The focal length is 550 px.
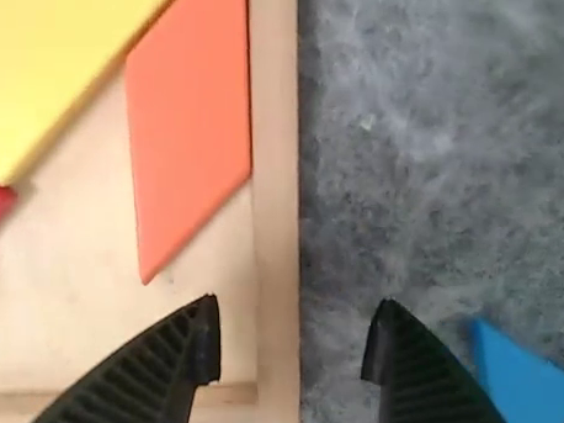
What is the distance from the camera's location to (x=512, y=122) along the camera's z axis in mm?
131

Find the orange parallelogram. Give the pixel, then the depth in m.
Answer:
[192, 116], 0.118 m

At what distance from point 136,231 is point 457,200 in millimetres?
76

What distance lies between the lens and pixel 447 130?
13.0 cm

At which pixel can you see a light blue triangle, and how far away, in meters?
(523, 389), 0.138 meters

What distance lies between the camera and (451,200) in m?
0.134

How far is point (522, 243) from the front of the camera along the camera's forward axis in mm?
138

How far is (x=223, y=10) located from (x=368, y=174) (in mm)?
49

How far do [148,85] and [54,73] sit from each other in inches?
0.77

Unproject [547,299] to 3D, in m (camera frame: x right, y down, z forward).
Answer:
(0.066, 0.022, 0.141)

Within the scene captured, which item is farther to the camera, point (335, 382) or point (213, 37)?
point (335, 382)

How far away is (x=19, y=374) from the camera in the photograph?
0.432 feet

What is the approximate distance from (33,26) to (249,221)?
0.200ft

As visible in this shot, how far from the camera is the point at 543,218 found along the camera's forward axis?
13.7cm

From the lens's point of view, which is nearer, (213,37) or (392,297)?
(213,37)

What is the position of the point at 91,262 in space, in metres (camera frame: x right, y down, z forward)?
(-0.044, 0.012, 0.128)

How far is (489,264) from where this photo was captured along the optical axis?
138 mm

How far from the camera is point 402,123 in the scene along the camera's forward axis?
12.9 cm
